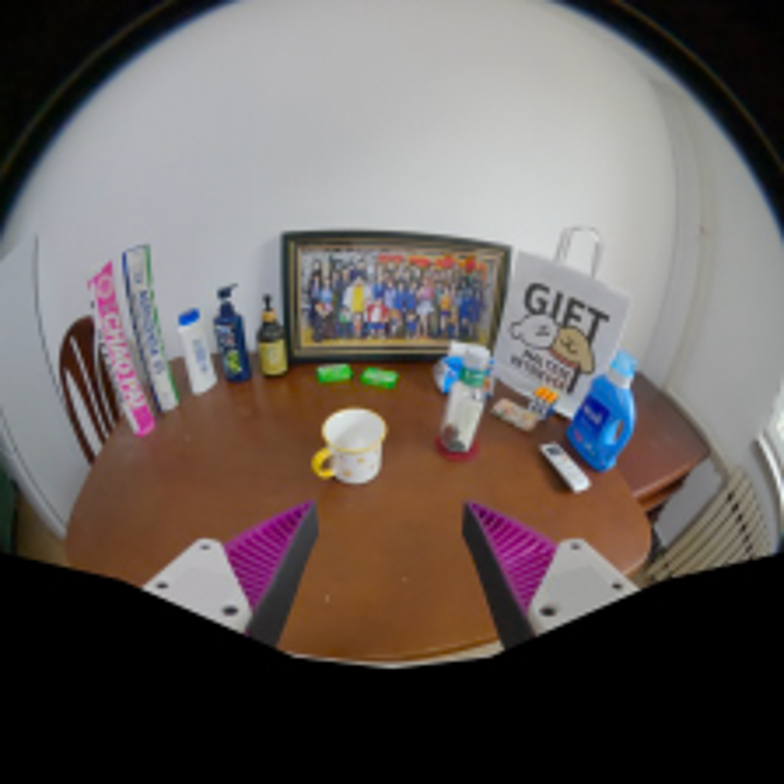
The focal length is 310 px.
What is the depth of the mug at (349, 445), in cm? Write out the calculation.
Actual size ≈ 11.6 cm
Endpoints: (343, 481), (355, 412)
Size in the image = √((355 − 343)² + (481 − 412)²) = 70 px
Distance from the camera = focal length × actual size ÷ size in the image = 310 × 11.6 ÷ 70 = 51.4 cm
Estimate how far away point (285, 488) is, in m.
0.458
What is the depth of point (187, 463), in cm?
46.1
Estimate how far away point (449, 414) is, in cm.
50.8
